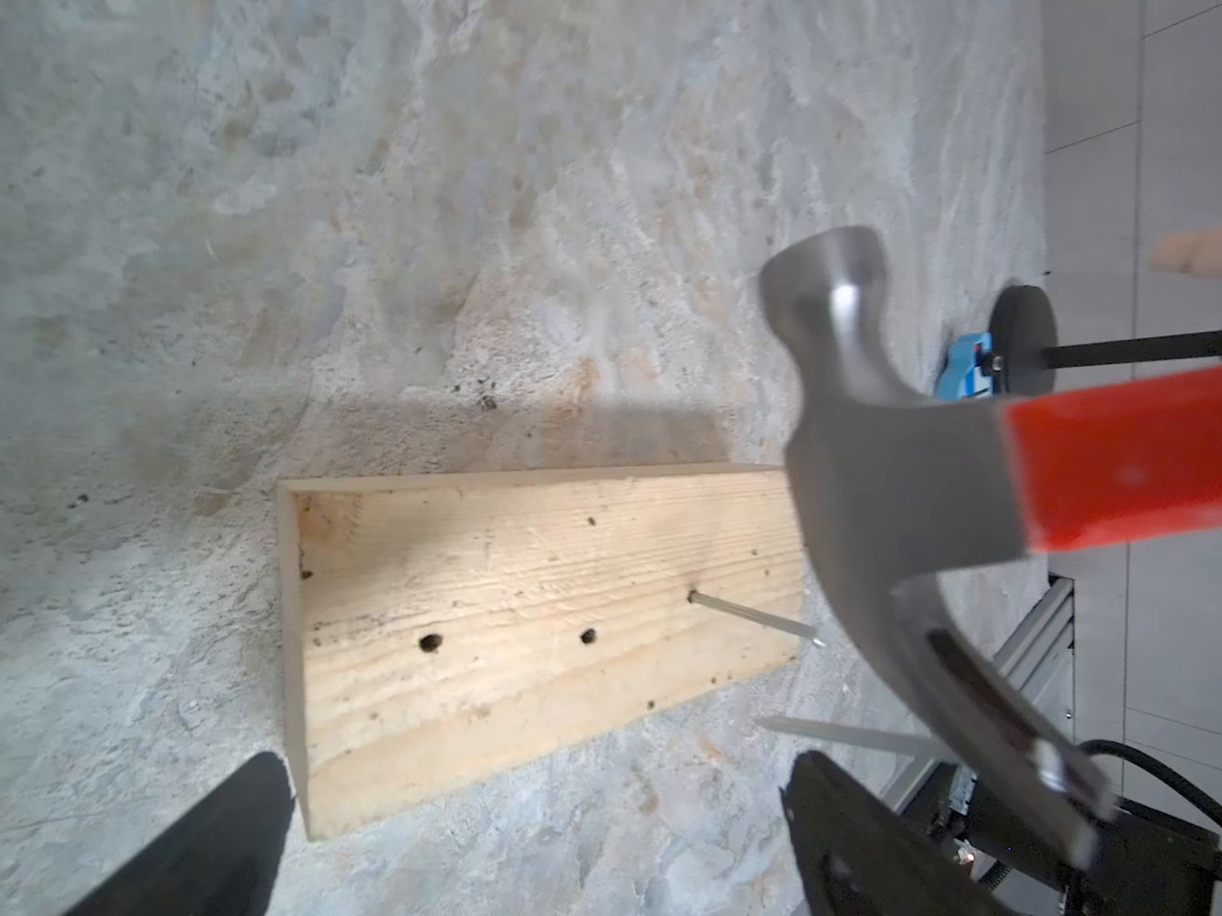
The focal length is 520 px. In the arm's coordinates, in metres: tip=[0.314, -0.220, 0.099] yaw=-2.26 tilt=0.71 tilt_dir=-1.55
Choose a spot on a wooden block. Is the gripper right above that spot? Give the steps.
Wooden block: pixel (502, 612)
Spot straight below the gripper: (442, 678)
Offset right in the image ≈ 0.018 m
Offset up in the image ≈ 0.013 m
Image right, in the arm's axes = (cos(yaw), sin(yaw)) = (cos(-2.26), sin(-2.26)) = (-0.636, -0.772)
Image up, in the arm's axes = (-sin(yaw), cos(yaw)) = (0.772, -0.636)
Move = offset right · image right + offset up · image up = 0.018 · (-0.636, -0.772) + 0.013 · (0.772, -0.636) = (-0.001, -0.022) m
Goal = tip + move = (0.314, -0.220) + (-0.001, -0.022) = (0.313, -0.242) m
Distance to move = √((-0.001)² + (-0.022)²) = 0.022 m
Lined up (within 0.02 m)? 0.022 ≥ 0.02, so no
